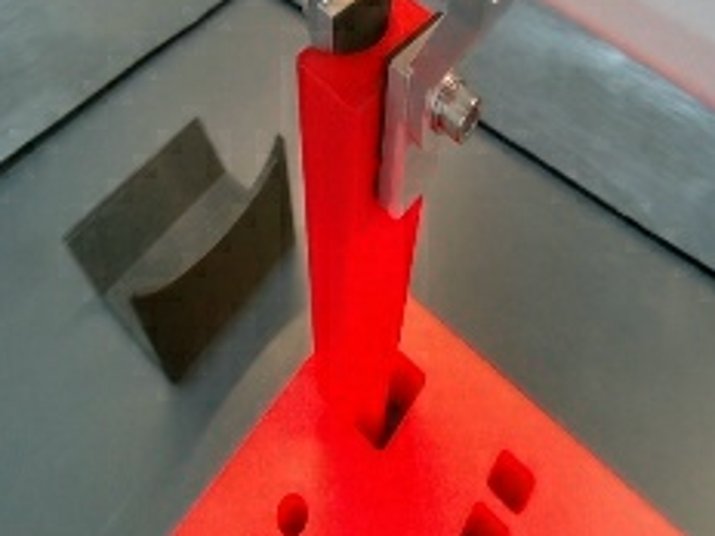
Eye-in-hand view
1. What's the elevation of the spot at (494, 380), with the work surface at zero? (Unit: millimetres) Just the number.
49
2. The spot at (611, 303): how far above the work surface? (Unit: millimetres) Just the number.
0
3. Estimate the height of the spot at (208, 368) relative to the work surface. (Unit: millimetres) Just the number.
0
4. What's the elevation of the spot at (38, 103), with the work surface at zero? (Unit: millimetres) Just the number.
20
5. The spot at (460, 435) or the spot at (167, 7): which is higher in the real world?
spot at (460, 435)
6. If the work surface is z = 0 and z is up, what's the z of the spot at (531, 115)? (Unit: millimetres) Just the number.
18
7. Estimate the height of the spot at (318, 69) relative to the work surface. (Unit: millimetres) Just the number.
208
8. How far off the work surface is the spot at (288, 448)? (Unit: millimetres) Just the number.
49
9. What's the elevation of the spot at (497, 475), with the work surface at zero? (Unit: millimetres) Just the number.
35
